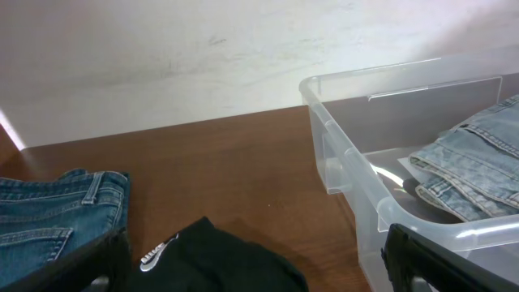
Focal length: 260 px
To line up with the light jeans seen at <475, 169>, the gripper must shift right.
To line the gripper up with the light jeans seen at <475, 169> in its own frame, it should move 241 mm to the right and 79 mm down.
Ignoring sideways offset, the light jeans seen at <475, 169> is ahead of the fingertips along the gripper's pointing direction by 181 mm.
